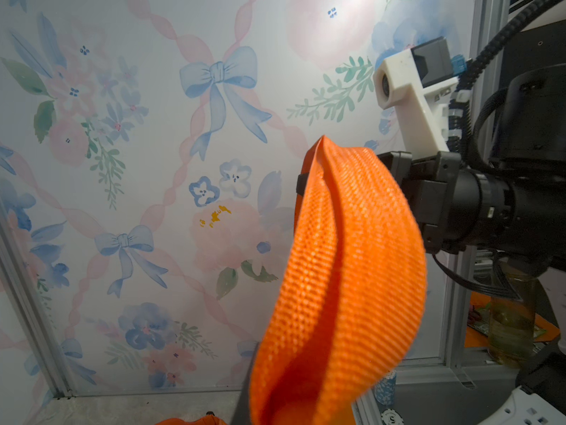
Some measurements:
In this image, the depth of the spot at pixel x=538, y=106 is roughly 7 in.
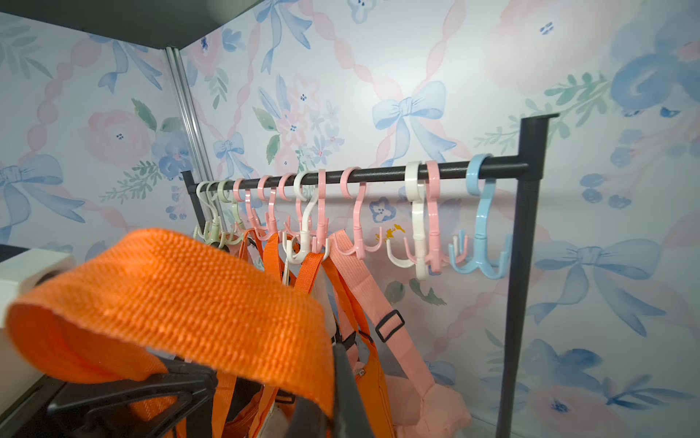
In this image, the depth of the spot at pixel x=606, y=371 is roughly 17 in.
